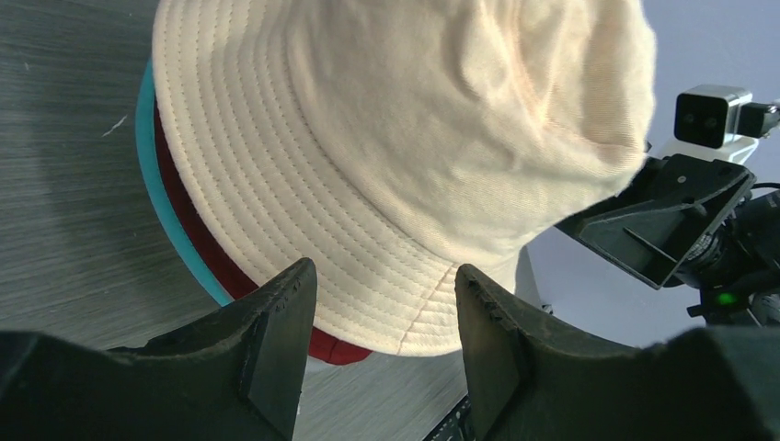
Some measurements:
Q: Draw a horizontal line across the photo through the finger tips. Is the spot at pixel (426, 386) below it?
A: yes
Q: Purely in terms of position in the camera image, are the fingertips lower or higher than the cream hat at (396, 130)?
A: lower
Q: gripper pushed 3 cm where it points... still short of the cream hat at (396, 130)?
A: yes
